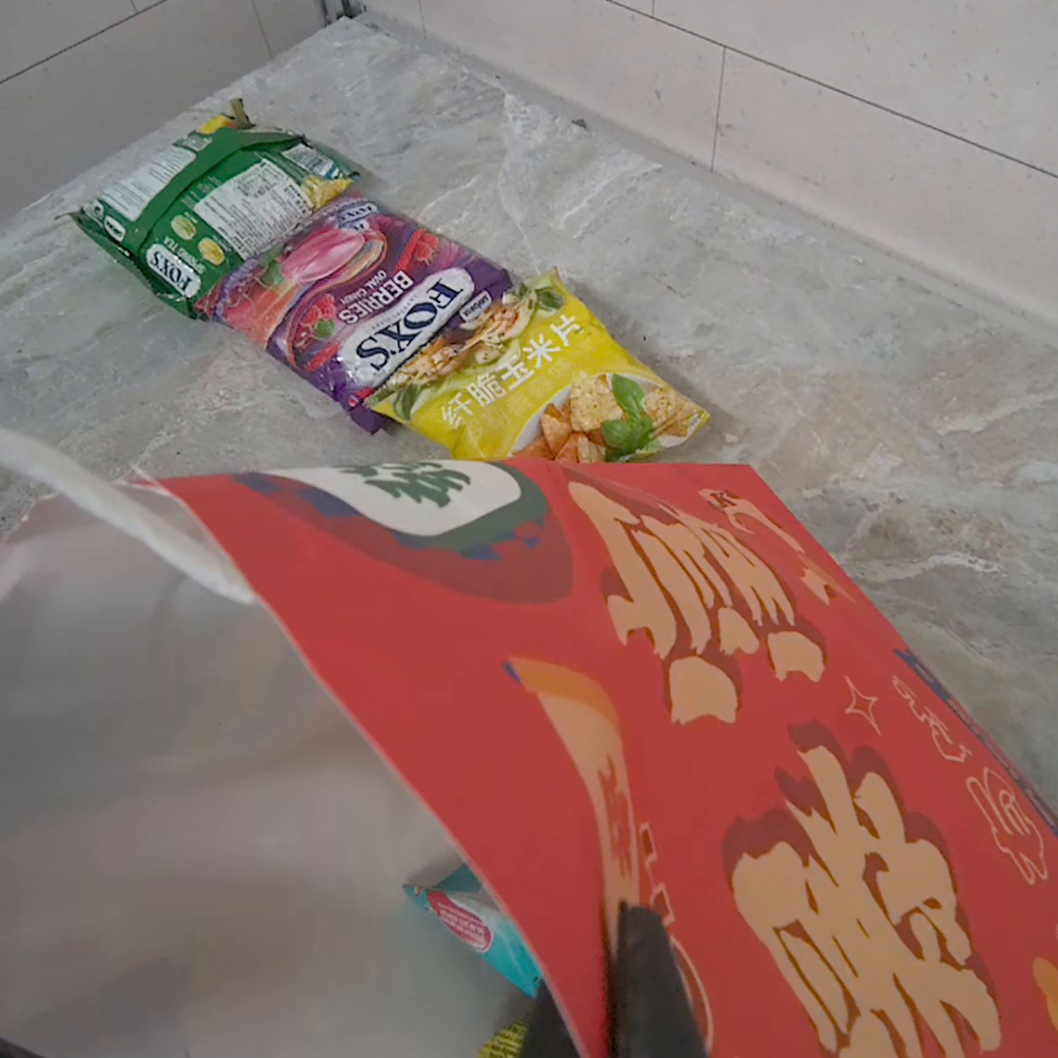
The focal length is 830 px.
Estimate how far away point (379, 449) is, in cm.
48.1
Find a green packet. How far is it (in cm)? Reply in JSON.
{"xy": [202, 212], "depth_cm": 55.1}
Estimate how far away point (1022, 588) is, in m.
0.416
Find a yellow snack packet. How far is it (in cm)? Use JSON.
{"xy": [523, 382], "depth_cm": 45.9}
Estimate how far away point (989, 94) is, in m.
0.477
